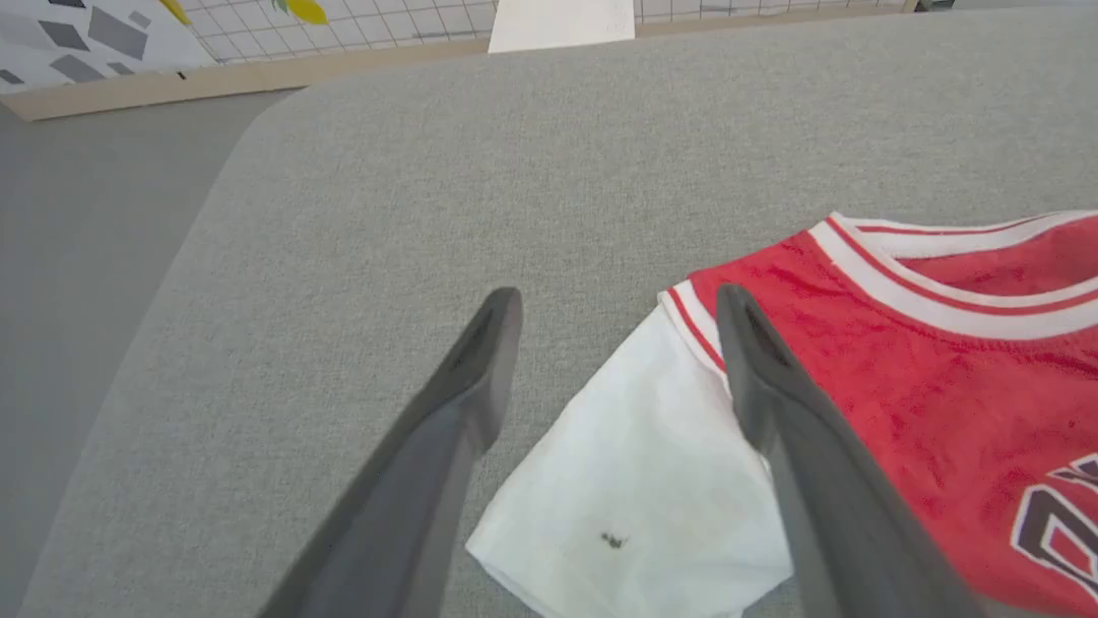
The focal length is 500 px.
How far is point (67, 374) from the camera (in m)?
0.72
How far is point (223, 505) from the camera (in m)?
0.21
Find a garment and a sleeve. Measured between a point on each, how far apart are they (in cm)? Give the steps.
Garment: at (1023, 349), depth: about 19.3 cm
Sleeve: at (630, 540), depth: about 18.0 cm
Difference in the image plane: about 17.2 cm
Depth difference = 19.3 - 18.0 = 1.3 cm
Total distance = sqrt(difference in the image plane^2 + depth difference^2) = sqrt(17.2^2 + 1.3^2) = 17.2 cm
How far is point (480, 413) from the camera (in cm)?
8.1
